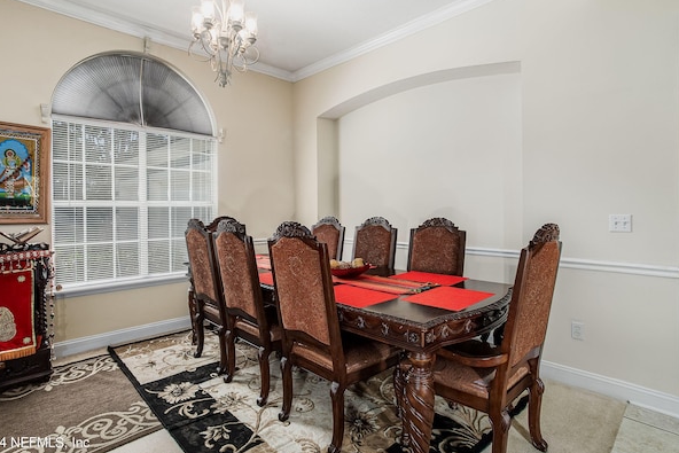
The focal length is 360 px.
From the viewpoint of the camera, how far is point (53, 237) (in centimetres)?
306

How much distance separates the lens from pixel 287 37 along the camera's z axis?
12.1 ft

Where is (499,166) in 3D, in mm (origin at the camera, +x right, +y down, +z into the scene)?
(1408, -528, 3210)

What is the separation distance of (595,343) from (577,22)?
2.22m

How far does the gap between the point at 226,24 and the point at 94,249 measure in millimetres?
2386

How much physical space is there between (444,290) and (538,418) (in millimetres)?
762

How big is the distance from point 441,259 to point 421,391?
1389mm

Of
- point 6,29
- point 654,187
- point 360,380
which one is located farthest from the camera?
point 6,29

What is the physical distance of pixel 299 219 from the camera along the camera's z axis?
15.6 feet

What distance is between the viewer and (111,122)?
10.9ft

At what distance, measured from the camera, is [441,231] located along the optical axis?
9.46ft

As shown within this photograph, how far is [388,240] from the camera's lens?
3.16 m

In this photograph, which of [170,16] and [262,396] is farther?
[170,16]

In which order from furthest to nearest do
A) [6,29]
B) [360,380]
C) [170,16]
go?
[170,16] → [6,29] → [360,380]

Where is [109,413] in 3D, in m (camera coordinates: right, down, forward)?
(-1.41, 1.14, 2.22)

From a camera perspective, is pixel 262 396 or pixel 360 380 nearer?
pixel 360 380

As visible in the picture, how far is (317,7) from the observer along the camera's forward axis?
3.14m

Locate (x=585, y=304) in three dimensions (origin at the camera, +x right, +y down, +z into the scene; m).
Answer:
(1.72, 0.54, 2.58)

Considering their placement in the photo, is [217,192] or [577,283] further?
[217,192]

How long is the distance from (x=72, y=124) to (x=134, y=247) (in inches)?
48.3

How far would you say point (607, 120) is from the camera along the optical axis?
244cm

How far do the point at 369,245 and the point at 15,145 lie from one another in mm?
2974

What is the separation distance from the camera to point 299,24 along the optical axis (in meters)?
3.43
